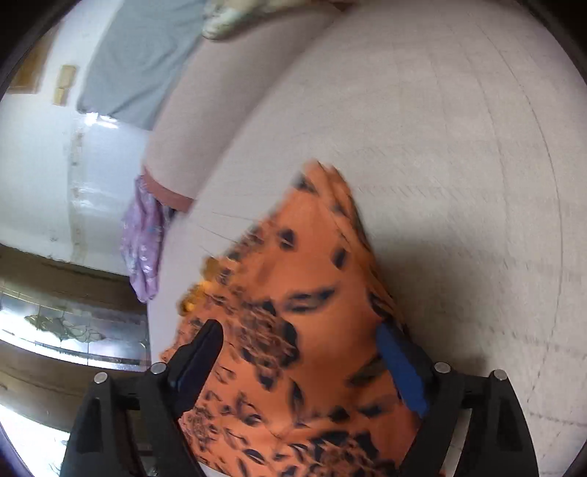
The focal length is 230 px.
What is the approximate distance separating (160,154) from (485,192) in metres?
0.612

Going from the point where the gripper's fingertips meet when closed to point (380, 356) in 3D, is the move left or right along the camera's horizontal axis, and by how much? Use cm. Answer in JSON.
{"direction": "right", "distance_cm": 4.0}

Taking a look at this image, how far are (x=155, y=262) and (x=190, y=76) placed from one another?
57.9cm

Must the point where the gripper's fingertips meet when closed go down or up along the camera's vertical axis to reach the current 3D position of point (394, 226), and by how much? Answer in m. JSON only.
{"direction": "up", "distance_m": 0.055}

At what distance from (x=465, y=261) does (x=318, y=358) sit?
9.5cm

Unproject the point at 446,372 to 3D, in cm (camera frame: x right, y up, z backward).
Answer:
(5.5, -4.2, -6.3)

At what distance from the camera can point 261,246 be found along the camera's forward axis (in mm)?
195

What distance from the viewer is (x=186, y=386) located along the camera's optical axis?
0.067 metres

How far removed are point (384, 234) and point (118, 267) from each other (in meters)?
1.492

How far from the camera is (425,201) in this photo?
0.110 meters

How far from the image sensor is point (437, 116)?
10.5 cm

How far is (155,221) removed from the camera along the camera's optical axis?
620 millimetres

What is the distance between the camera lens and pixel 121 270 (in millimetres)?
1086

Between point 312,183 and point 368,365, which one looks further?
point 312,183

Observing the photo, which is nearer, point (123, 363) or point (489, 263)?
point (489, 263)

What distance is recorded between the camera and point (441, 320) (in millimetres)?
93

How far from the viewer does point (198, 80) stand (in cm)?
32.8

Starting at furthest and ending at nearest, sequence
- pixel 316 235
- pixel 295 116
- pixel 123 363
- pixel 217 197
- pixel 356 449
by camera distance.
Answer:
pixel 123 363
pixel 217 197
pixel 295 116
pixel 316 235
pixel 356 449

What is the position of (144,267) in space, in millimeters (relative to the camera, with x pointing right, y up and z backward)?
(-525, -34, -650)

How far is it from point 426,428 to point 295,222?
0.480 ft

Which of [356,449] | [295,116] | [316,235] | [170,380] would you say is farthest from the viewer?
[295,116]

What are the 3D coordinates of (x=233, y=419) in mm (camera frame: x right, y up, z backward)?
(-59, -149, -164)

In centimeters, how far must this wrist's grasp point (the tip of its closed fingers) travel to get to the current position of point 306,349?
2.0

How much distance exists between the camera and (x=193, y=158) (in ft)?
1.502

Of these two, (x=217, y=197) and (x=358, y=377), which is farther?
(x=217, y=197)

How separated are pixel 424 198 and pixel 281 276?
0.108 m

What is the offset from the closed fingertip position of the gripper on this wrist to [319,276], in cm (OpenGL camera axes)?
(1.1, 2.5, -0.7)
